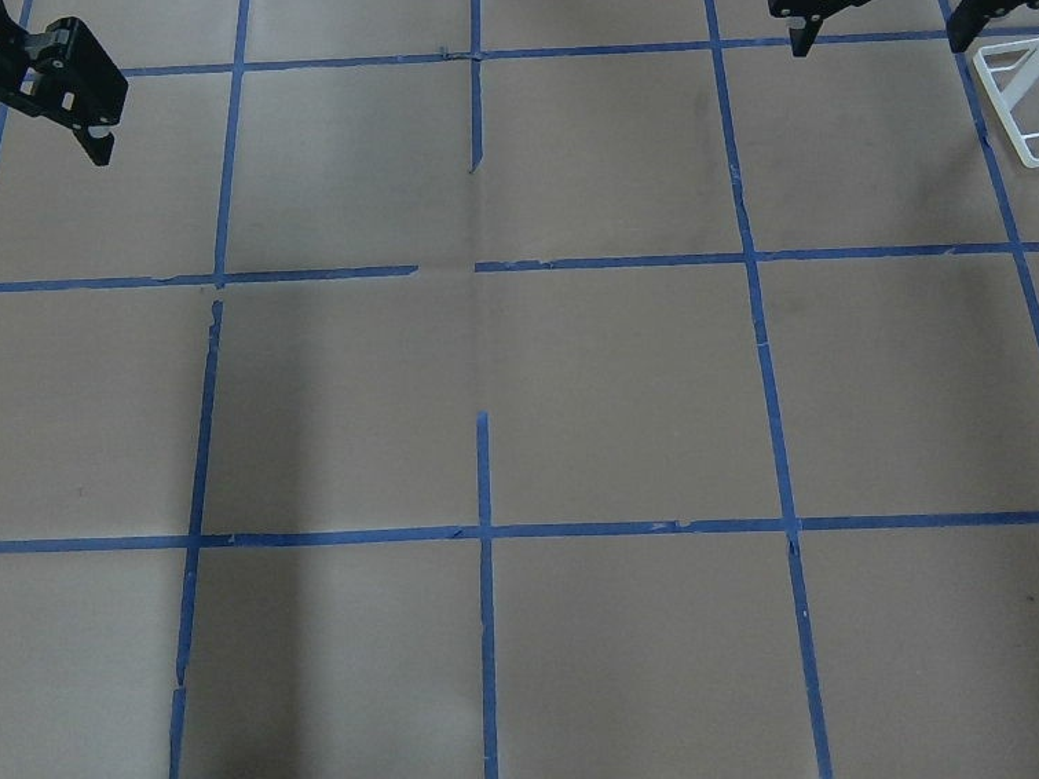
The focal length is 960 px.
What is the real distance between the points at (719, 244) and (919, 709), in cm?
40.4
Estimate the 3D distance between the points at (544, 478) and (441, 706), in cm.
19.3
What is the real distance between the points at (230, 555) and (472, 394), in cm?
24.1
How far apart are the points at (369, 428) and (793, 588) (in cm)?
36.6
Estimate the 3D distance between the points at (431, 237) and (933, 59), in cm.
52.9
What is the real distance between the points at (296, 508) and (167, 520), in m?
0.109
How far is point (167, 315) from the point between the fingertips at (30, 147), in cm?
32.3
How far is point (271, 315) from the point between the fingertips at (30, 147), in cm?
32.4
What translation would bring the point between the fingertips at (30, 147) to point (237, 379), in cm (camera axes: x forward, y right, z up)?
27.3, 6.2, -16.7
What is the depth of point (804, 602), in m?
0.749
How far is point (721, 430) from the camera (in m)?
0.809
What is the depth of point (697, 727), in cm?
71.6
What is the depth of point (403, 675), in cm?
74.2
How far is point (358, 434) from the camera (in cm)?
82.8
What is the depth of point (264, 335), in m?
0.869
